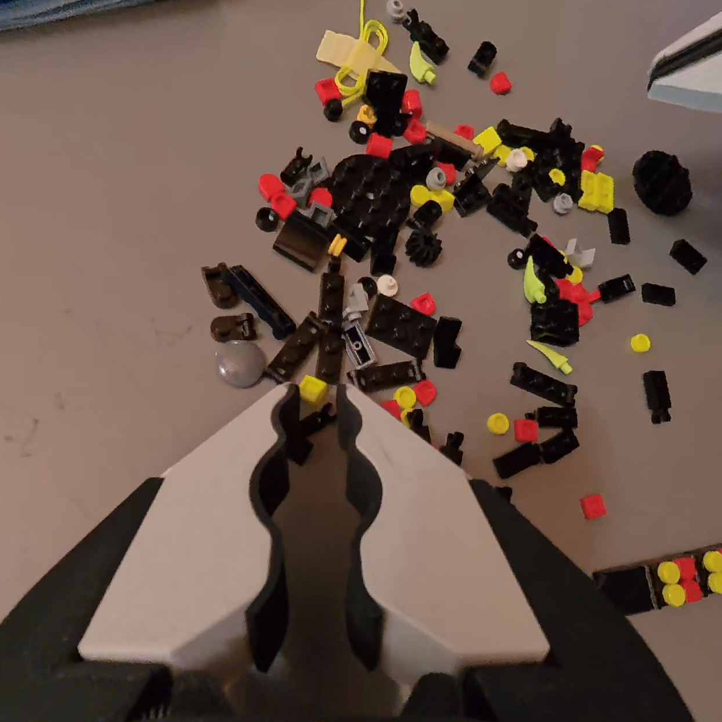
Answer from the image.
(1) whether the small yellow brick at (x=313, y=389) is farther from the viewer than the point at (x=193, y=38)
Reply YES or NO.
Solution: NO.
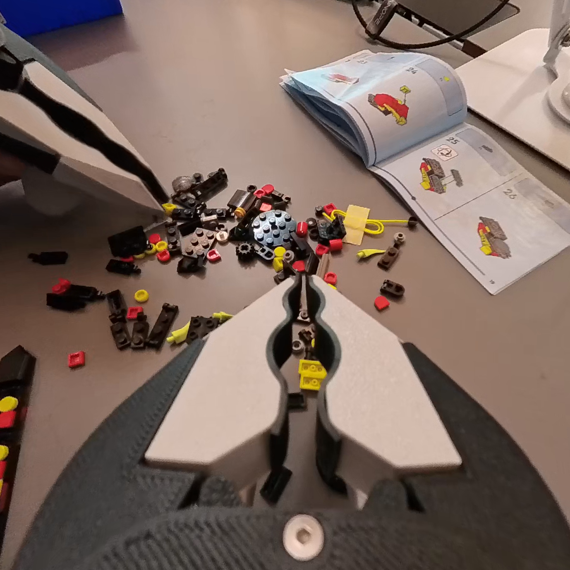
(2) whether the open instruction booklet at (x=424, y=151) is farther from the viewer than the point at (x=420, y=425)
Reply YES or NO.
Solution: YES.
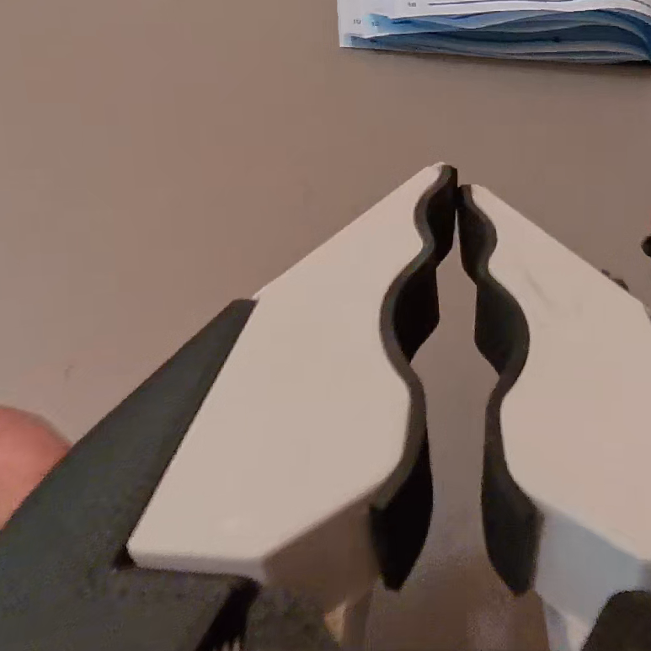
(3) whether the point at (x=157, y=130) is farther from the viewer than the point at (x=80, y=648)
Reply YES or NO.
Solution: YES.
